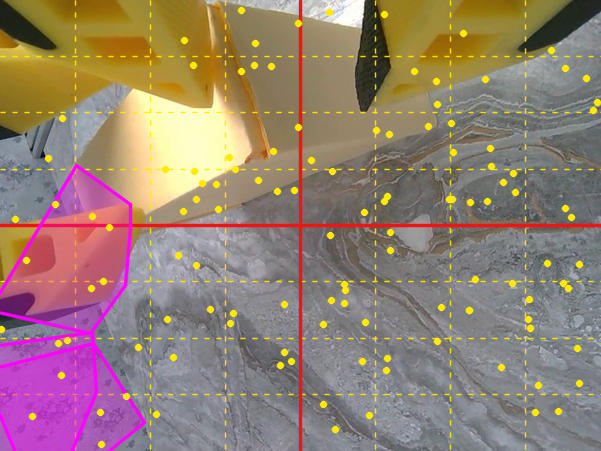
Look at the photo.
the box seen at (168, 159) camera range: 11.8 cm
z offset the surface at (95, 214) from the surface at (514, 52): 4.7 cm
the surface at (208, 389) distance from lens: 39.2 cm
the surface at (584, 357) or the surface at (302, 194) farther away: the surface at (302, 194)
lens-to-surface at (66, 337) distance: 61.6 cm
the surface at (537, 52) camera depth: 6.4 cm
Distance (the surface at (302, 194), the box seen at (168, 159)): 11.5 cm
